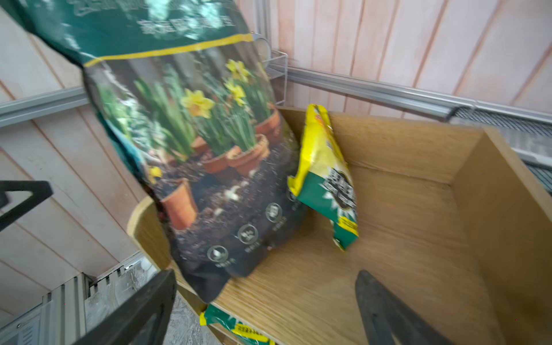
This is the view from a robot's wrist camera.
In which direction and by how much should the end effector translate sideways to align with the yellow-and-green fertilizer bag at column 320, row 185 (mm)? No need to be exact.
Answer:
right: 51mm
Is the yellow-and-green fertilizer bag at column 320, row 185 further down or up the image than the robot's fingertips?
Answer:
up
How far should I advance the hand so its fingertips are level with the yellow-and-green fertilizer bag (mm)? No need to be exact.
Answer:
96mm
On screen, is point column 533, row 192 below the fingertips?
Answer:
no
